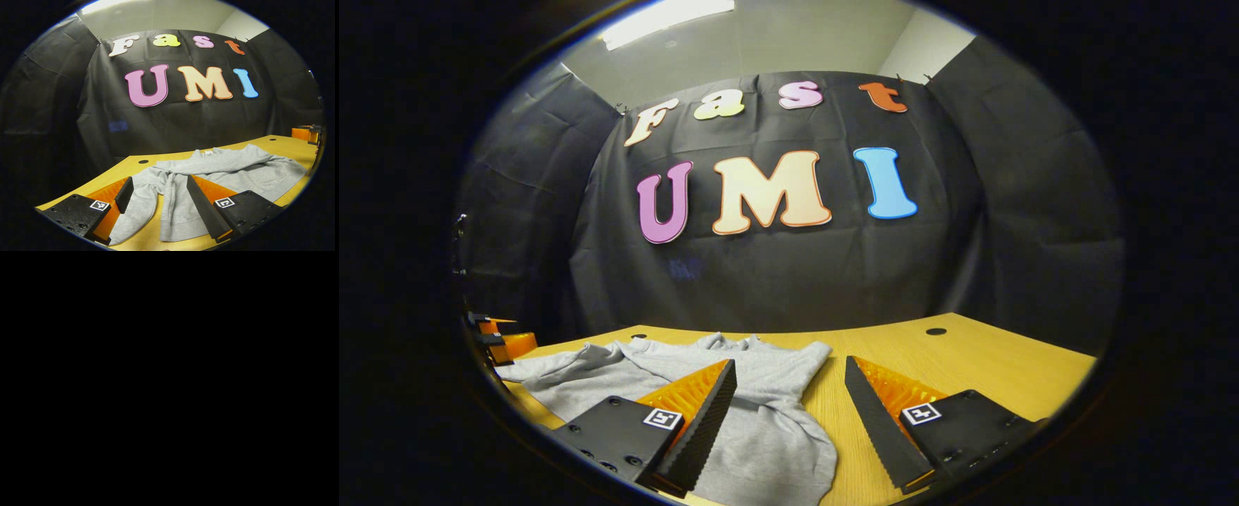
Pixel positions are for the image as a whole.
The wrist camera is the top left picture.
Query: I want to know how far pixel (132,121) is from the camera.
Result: About 67.4 cm.
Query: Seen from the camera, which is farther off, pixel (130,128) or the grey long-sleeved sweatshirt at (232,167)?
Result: Pixel (130,128).
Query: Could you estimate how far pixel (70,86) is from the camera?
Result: About 50.7 cm.
